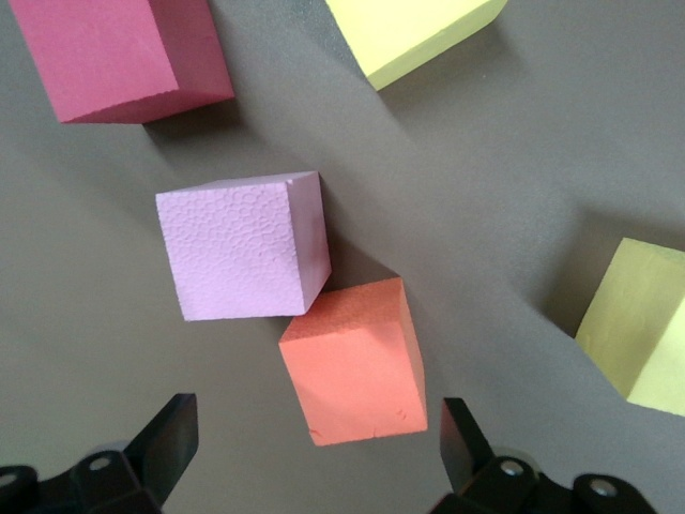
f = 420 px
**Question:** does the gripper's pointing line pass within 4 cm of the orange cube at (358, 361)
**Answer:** yes

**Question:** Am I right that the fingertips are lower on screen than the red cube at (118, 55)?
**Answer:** yes

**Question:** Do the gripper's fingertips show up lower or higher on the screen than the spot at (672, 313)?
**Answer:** lower

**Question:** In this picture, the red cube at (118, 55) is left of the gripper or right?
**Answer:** left

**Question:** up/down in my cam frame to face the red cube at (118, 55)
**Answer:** up

